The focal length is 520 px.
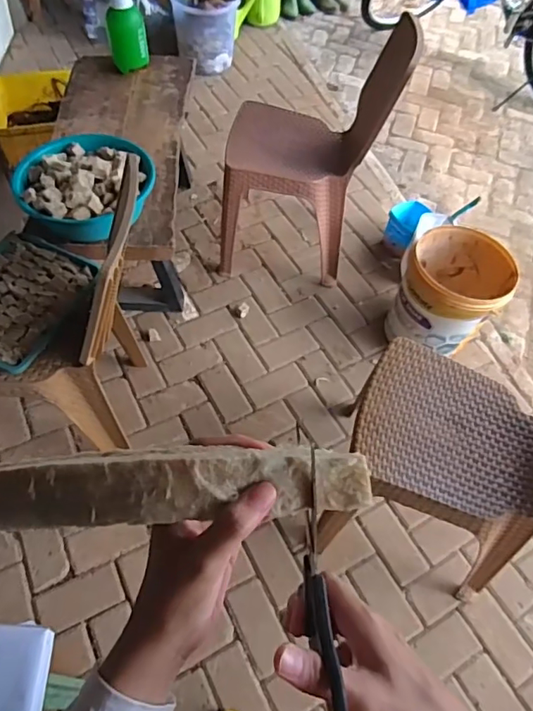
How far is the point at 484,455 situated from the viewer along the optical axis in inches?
44.38

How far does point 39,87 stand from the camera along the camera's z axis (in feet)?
7.473

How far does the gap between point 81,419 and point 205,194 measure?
1.244m

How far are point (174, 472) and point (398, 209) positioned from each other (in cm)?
185.8

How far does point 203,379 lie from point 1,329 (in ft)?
2.130

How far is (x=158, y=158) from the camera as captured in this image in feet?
5.173

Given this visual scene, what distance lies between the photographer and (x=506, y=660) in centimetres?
126.4

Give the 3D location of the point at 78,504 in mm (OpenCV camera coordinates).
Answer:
(-114, 90, 313)

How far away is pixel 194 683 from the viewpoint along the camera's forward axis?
3.916 feet

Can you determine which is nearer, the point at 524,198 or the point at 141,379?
the point at 141,379

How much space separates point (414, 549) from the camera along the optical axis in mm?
1404

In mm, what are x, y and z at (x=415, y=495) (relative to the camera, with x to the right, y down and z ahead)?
(295, 279, 1045)

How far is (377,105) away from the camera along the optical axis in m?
1.501

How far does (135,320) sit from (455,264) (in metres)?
1.078

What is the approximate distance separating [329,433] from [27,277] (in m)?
0.940

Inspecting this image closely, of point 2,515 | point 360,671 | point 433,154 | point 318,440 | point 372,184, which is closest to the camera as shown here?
point 360,671

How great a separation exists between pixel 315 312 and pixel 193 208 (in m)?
0.701

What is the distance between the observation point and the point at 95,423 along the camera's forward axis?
130.6 centimetres

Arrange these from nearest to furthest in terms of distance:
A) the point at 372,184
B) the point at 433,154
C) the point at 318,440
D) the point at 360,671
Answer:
the point at 360,671 < the point at 318,440 < the point at 372,184 < the point at 433,154

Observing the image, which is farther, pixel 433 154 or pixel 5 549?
pixel 433 154

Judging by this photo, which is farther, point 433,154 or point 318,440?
point 433,154

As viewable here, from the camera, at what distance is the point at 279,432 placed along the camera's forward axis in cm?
156.2

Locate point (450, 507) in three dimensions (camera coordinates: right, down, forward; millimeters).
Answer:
(364, 300, 1041)
